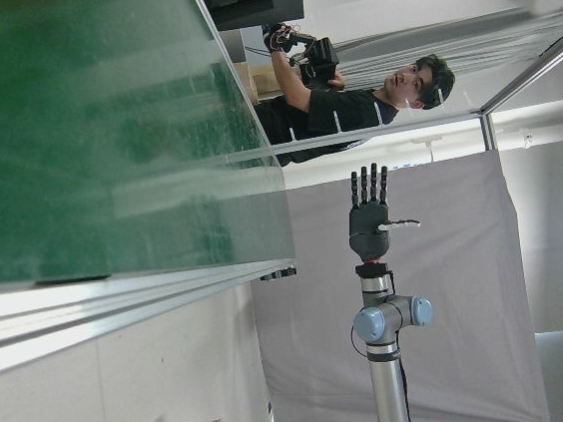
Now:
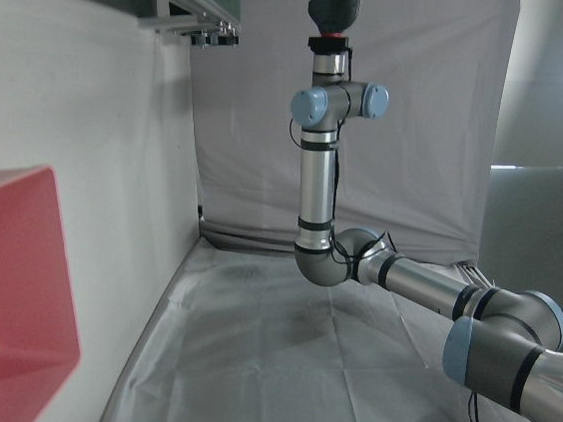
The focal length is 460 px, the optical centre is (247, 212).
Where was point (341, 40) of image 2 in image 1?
[382, 265]
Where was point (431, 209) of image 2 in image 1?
[493, 395]
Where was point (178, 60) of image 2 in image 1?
[244, 289]
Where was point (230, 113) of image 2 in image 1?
[289, 326]
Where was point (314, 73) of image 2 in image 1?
[363, 292]
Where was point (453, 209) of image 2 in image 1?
[514, 392]
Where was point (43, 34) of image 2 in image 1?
[182, 309]
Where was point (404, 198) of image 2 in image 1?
[465, 387]
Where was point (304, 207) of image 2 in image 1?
[382, 414]
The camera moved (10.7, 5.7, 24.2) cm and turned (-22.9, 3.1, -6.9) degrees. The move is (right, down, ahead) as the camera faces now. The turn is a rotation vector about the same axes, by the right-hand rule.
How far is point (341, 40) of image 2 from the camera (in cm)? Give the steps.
Match in image 1: (382, 265)
Lens distortion: small
With the camera's turn undone = (382, 265) rotated by (22.9, -3.1, 6.9) degrees = (362, 93)
Shift in y = 93 - 40 = 53 px
Pixels from centre = 93 - 212 = -119 px
Depth = (focal length · move down - pixels from centre · move ahead) / shift = (460 · 5.7 - (-119) · 24.2) / 53 = (2622 - (-2879.8)) / 53 = 5501.8 / 53 = 103.8 cm
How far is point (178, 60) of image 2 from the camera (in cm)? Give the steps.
Match in image 1: (244, 289)
Lens distortion: small
With the camera's turn undone = (244, 289) rotated by (22.9, -3.1, 6.9) degrees = (221, 100)
Shift in x = 221 - 178 = 43 px
Pixels from centre = 221 - 247 = -26 px
Depth = (focal length · move right - pixels from centre · move ahead) / shift = (460 · 10.7 - (-26) · 24.2) / 43 = (4922 - (-629.2)) / 43 = 5551.2 / 43 = 129.1 cm
